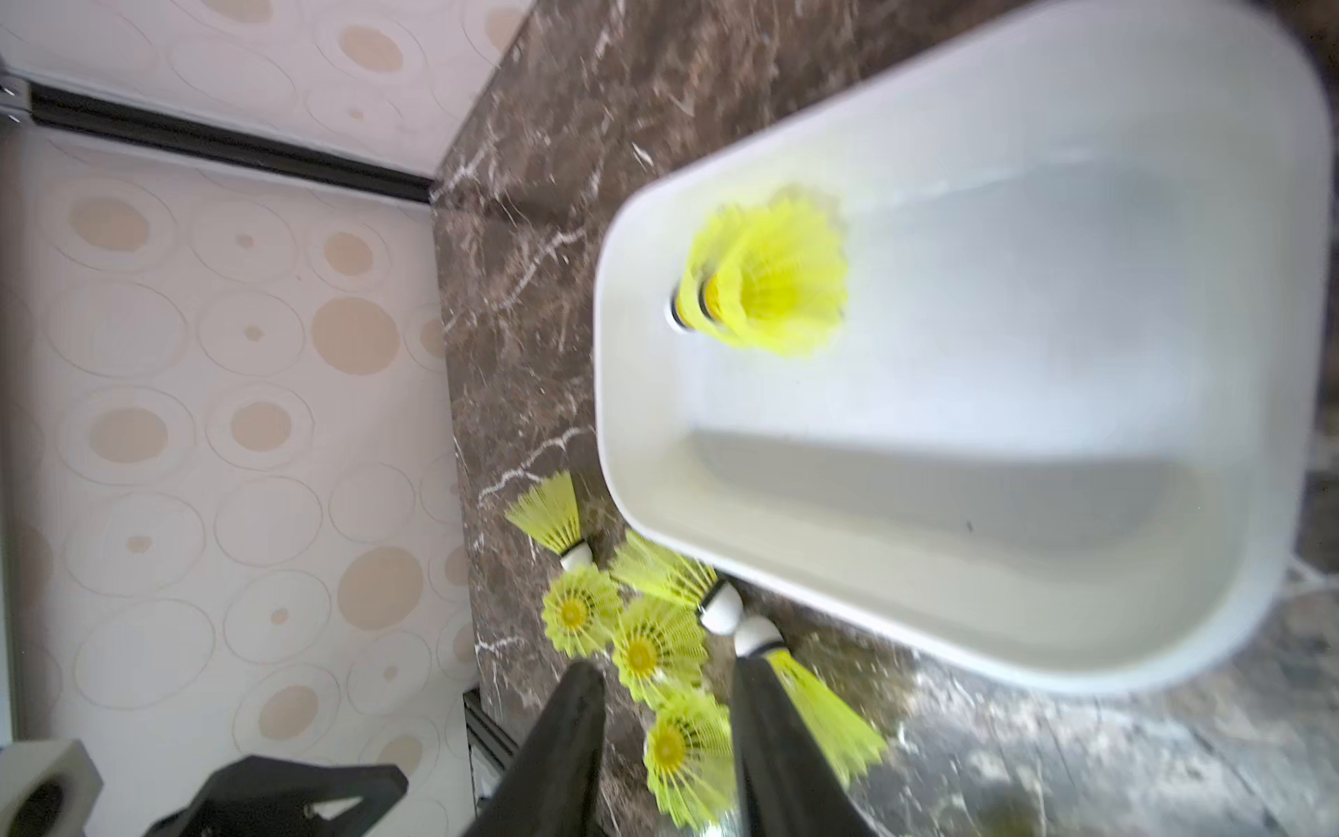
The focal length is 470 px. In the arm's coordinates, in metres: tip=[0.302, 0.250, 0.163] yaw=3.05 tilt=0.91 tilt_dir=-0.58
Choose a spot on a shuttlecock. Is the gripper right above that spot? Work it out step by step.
Shuttlecock: at (657, 637)
Where the gripper would land: (945, 527)
Error right in the picture ≈ -0.182 m
Error up in the picture ≈ -0.119 m
Picture right, in the arm's axes = (cos(yaw), sin(yaw)) = (cos(3.05), sin(3.05)) = (-0.996, 0.091)
Picture up, in the arm's axes = (-sin(yaw), cos(yaw)) = (-0.091, -0.996)
Move = error right * picture right + error up * picture up = -0.182 * (-0.996, 0.091) + (-0.119) * (-0.091, -0.996) = (0.192, 0.102) m
Goal = tip + move = (0.302, 0.250) + (0.192, 0.102) = (0.494, 0.352) m
Distance to move = sqrt(0.192^2 + 0.102^2) = 0.217 m
Lined up (within 0.02 m)? 0.217 >= 0.02, so no
